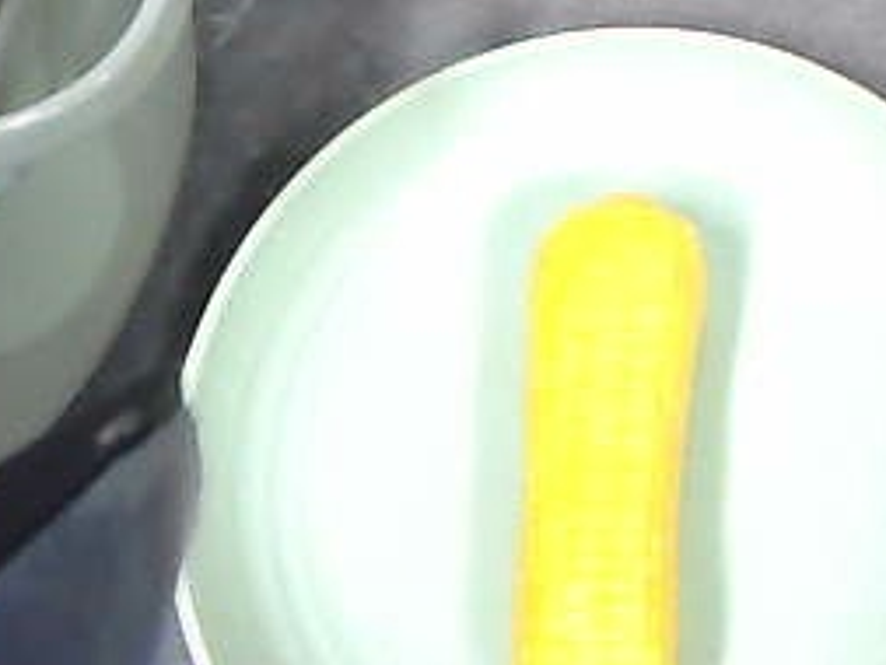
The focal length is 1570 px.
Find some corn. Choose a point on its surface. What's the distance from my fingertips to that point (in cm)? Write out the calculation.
Where the fingertips would meet: pixel (594, 407), depth ≈ 13.4 cm
Corn: pixel (618, 292), depth ≈ 34.5 cm
Forward = object depth - fingertip depth = 34.5 - 13.4 = 21.1 cm
Right of the fingertips ≈ 0.5 cm
Down from the fingertips ≈ 1.6 cm
Total distance = sqrt(forward^2 + right^2 + down^2) = sqrt(21.1^2 + 0.5^2 + 1.6^2) = 21.2 cm
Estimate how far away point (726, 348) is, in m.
0.374
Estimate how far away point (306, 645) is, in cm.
35.0
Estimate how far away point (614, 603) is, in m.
0.317
